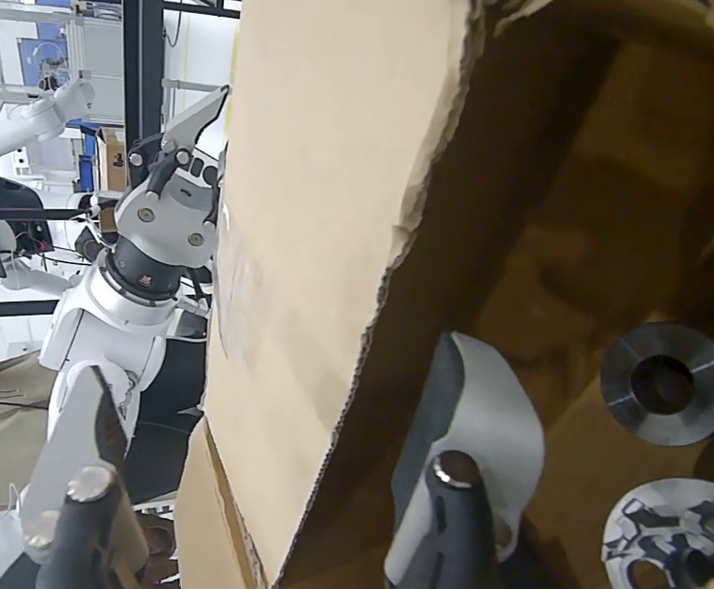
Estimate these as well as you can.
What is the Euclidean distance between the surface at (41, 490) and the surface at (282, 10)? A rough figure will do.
I get 13 centimetres.
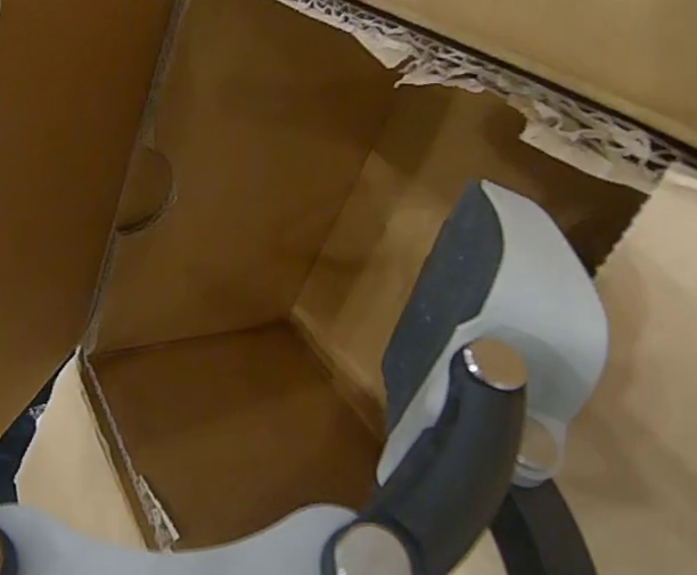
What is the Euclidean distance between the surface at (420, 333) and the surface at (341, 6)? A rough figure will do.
I get 9 centimetres.
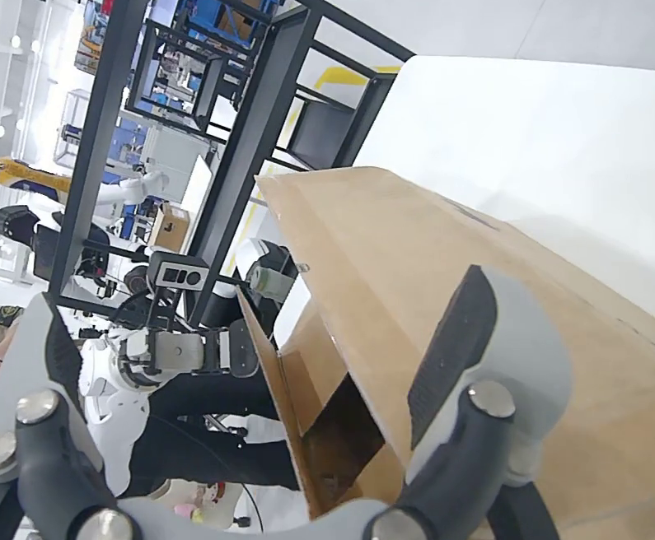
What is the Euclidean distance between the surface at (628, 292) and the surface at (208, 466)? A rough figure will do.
I get 95 centimetres.
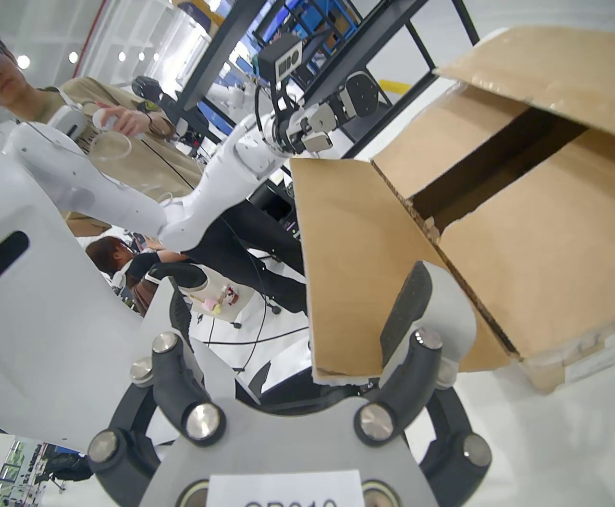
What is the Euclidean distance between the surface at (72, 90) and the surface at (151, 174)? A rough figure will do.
I get 34 centimetres.
